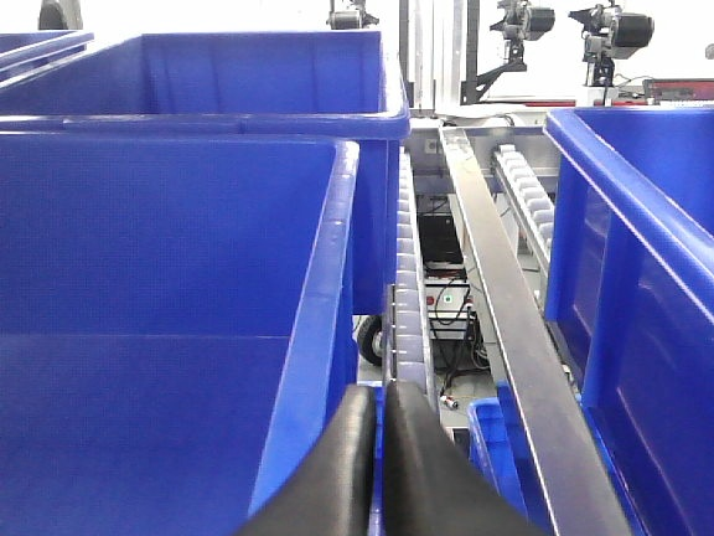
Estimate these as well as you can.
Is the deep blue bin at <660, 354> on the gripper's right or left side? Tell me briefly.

Right, I think.

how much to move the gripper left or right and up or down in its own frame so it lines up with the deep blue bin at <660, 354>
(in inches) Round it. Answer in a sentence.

It's 6 in right and 3 in down in the gripper's frame.

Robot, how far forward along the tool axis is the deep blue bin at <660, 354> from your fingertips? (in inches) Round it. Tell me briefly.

Roughly 7 in ahead of the tips.

